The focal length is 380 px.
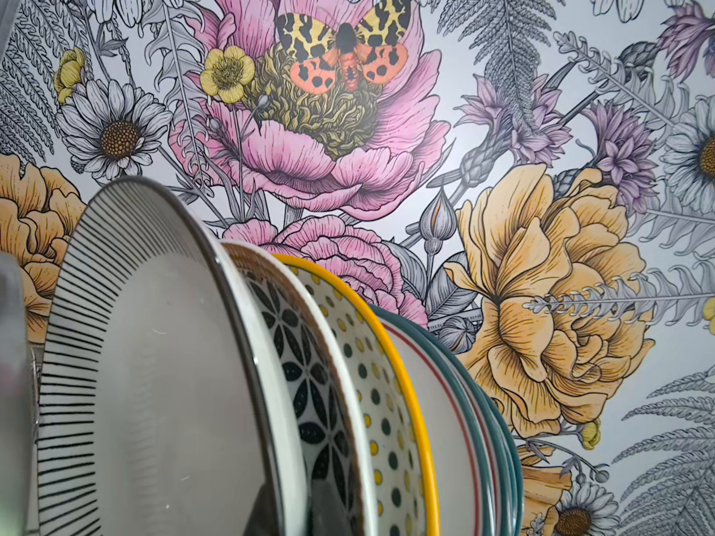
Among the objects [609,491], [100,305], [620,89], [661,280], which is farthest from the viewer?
[609,491]

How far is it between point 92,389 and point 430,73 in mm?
453

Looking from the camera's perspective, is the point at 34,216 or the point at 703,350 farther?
the point at 703,350

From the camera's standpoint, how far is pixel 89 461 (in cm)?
16.4

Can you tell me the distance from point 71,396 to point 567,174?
0.554m

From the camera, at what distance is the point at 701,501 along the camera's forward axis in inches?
25.84

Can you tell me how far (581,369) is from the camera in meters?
0.580

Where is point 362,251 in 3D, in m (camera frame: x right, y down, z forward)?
(0.002, -0.018, 0.497)

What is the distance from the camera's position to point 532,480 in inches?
23.93

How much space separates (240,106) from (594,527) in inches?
30.29

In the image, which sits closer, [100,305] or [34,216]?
[100,305]

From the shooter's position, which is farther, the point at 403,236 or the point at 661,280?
the point at 661,280

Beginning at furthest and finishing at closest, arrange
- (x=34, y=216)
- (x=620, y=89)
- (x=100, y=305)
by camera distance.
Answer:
(x=620, y=89) > (x=34, y=216) > (x=100, y=305)

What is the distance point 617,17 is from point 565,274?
0.276 m

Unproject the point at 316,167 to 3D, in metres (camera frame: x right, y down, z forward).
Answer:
(-0.054, -0.114, 0.466)

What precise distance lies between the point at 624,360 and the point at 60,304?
0.665m

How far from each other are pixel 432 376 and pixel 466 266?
33.4cm

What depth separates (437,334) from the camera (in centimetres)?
53.6

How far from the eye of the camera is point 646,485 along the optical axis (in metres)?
0.637

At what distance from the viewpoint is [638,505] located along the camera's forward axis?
0.643 meters

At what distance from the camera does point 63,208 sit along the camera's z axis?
1.362 feet

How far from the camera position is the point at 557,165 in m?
0.516

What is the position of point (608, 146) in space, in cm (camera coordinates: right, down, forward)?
(29.4, -13.6, 52.2)
